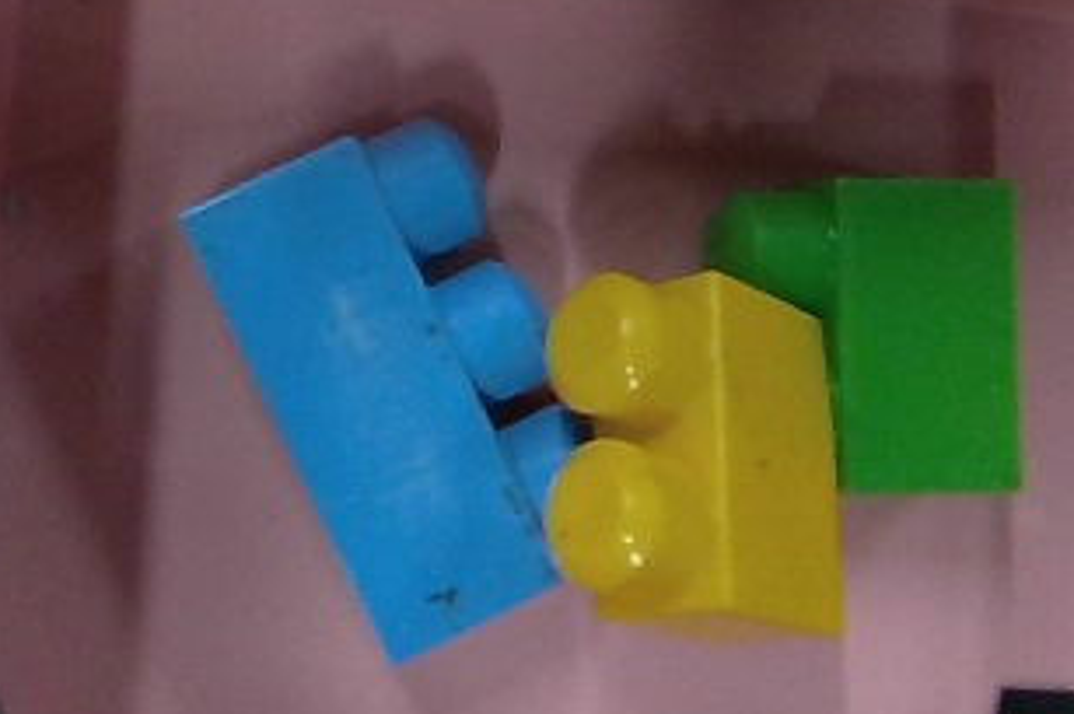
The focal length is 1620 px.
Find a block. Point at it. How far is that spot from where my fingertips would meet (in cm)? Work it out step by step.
Where the fingertips would meet: pixel (509, 711), depth ~ 16.0 cm
Block: pixel (907, 278), depth ~ 32.7 cm
Ahead = object depth - fingertip depth = 32.7 - 16.0 = 16.7 cm
Right of the fingertips ~ 9.3 cm
Down from the fingertips ~ -2.7 cm
Straight-line distance = sqrt(ahead**2 + right**2 + down**2) = sqrt(16.7**2 + 9.3**2 + (-2.7)**2) = 19.3 cm
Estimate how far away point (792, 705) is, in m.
0.355
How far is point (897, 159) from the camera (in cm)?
36.4
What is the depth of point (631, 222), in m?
0.355
